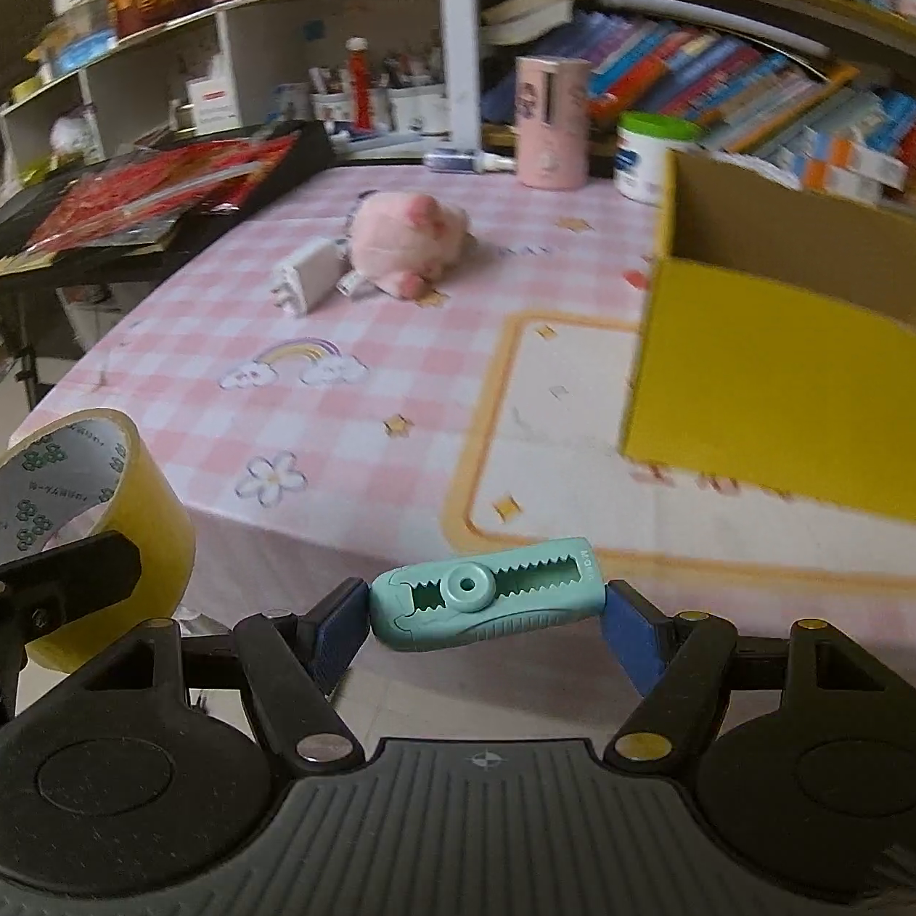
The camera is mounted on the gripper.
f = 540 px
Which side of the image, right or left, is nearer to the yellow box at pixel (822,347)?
right
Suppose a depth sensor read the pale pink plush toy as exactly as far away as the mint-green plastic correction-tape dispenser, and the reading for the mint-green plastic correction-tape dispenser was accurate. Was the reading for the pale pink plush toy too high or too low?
too low
